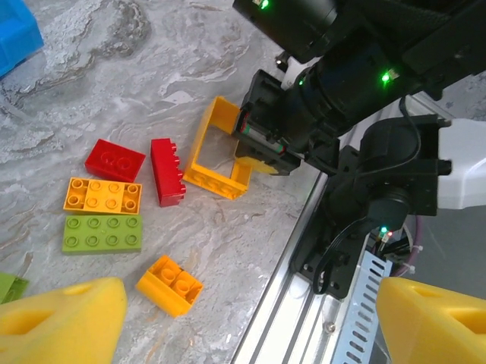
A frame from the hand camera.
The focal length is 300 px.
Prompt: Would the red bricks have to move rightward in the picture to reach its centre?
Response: yes

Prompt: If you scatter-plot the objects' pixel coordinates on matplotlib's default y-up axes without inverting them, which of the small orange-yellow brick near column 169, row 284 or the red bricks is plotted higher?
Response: the small orange-yellow brick

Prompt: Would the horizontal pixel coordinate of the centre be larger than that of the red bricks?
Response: yes

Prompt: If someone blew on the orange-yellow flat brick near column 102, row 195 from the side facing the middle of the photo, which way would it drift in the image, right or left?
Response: left

